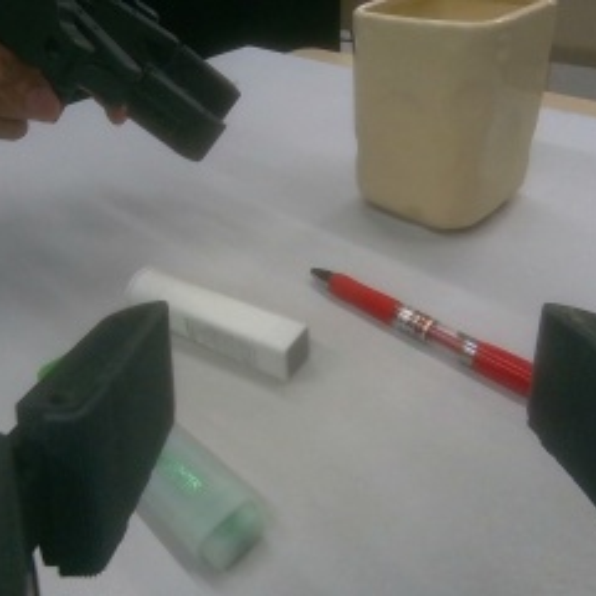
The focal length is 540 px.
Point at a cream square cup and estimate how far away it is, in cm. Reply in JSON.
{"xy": [450, 55], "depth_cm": 24.4}
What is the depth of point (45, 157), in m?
0.436
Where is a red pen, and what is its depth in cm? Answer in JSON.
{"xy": [490, 361], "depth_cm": 21.9}
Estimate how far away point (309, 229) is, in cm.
32.3
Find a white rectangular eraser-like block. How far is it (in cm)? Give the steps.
Location: (239, 329)
Opposite edges: (206, 346), (226, 296)
Size in the image = sqrt((226 - 206)^2 + (346 - 296)^2) = 54 px
Physical size ≈ 2.5 cm
Distance from the camera = focal length * physical size / size in the image = 540 * 2.5 / 54 = 25.0 cm
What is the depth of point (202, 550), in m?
0.163
